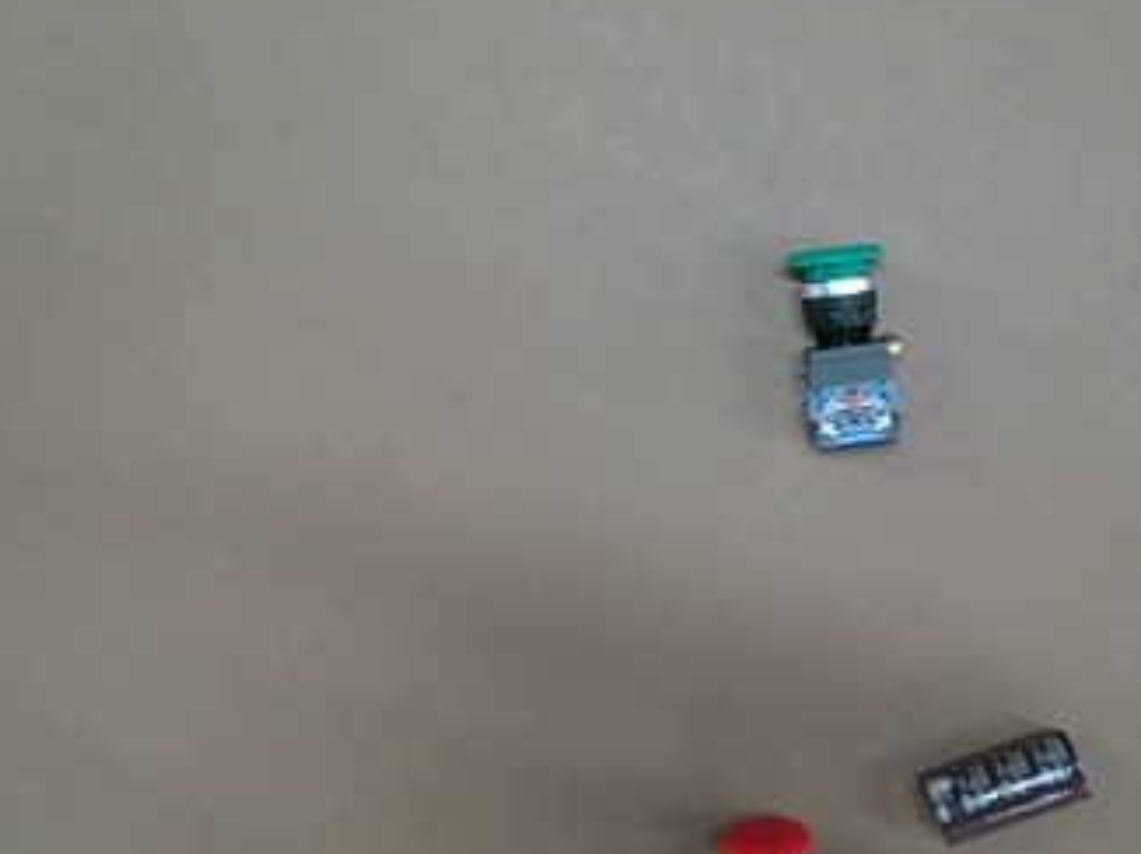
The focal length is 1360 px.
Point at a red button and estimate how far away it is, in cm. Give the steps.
Position in the image: (757, 845)
Opposite edges: (719, 845), (813, 845)
Size in the image = 813 − 719 = 94 px
Physical size ≈ 3.8 cm
Distance = focal length × physical size ÷ size in the image = 1360 × 3.8 ÷ 94 = 55.0 cm
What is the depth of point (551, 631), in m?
0.571
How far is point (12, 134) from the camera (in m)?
0.563
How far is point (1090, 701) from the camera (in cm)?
56.2
